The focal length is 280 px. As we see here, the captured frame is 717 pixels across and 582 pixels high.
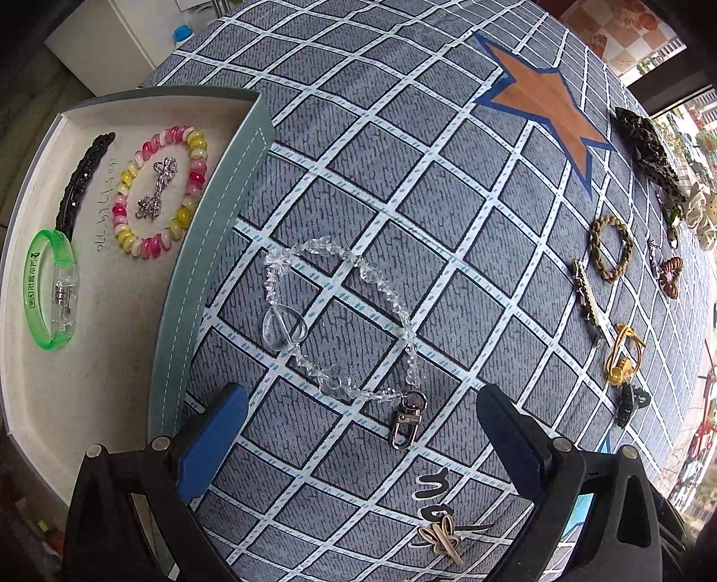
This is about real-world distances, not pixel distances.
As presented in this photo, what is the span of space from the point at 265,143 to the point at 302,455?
15.3 centimetres

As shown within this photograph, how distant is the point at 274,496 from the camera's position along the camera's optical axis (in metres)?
0.118

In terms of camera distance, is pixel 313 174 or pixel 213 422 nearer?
pixel 213 422

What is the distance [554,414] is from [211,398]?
19.7cm

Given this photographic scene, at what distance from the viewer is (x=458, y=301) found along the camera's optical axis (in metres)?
0.127

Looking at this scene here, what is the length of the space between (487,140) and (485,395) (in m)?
0.139

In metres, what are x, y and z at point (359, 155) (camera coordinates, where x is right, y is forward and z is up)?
(-0.001, 0.123, 0.074)

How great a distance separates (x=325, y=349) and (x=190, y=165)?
0.383ft

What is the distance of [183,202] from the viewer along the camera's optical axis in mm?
106

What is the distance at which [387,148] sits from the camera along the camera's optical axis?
0.125 metres

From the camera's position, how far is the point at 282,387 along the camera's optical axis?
11.9 cm

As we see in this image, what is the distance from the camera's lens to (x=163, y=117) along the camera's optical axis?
0.099 m

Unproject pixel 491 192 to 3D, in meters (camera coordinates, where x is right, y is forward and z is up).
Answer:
(0.071, 0.130, 0.061)

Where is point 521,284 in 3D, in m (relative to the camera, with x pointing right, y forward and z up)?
(0.086, 0.131, 0.011)

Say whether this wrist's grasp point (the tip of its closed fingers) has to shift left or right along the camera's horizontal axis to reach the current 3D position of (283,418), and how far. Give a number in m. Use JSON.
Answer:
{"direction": "left", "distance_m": 0.036}

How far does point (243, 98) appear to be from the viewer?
0.086 metres

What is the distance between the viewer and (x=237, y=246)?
0.388ft

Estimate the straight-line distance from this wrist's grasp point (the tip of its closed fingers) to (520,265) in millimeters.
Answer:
103

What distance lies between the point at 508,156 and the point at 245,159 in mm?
144

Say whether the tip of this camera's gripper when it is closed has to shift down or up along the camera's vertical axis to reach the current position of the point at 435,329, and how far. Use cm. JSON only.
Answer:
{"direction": "up", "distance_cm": 2.4}

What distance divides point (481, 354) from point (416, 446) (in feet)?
0.187

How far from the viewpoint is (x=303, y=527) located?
0.119 meters

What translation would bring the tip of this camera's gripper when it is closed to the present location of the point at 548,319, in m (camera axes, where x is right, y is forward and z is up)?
(0.107, 0.001, 0.027)

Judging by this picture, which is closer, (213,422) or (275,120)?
(213,422)
